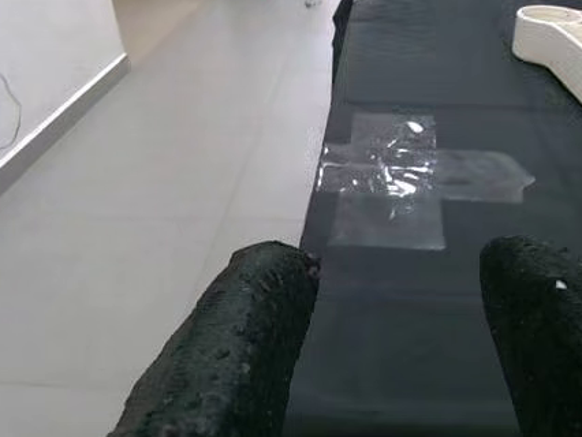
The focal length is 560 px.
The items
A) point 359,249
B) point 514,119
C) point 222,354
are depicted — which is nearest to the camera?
point 222,354

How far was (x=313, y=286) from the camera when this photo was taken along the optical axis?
0.104 m

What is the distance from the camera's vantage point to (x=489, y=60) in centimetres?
48.8

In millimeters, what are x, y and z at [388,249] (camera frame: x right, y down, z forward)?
(50, 15, 278)

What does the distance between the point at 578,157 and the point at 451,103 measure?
4.31 inches

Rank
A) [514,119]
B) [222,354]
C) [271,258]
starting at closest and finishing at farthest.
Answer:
[222,354], [271,258], [514,119]

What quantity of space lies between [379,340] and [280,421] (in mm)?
157

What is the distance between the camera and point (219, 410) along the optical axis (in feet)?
0.196

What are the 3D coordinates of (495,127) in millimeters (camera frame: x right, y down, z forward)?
(145, -65, 382)

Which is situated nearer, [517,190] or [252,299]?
[252,299]

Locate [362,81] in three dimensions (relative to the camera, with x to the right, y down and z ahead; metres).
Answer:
(0.060, -0.115, 0.461)

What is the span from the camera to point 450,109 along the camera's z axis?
410mm

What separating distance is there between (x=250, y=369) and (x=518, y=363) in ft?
0.139

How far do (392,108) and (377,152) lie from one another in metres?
0.068

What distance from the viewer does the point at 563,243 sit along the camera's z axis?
27.4 centimetres

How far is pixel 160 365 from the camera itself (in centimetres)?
6.6

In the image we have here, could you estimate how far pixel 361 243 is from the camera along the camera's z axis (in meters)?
0.283

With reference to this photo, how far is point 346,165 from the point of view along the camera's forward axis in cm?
34.9

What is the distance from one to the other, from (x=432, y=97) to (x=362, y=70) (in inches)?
3.16

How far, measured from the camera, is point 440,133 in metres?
0.380

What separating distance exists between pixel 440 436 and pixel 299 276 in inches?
5.28

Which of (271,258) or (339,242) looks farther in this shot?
(339,242)
